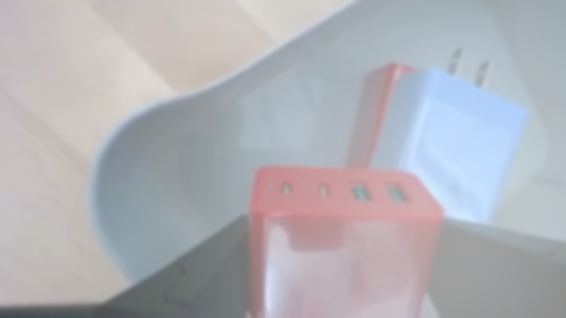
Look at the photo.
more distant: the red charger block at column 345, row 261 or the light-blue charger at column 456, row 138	light-blue charger
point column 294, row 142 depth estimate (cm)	17
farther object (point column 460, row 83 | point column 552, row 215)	point column 552, row 215
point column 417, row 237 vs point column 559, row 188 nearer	point column 417, row 237
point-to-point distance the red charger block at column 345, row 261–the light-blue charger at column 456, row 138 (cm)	7
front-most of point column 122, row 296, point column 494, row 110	point column 122, row 296
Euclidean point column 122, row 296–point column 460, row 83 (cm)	12
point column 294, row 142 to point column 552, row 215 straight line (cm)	13
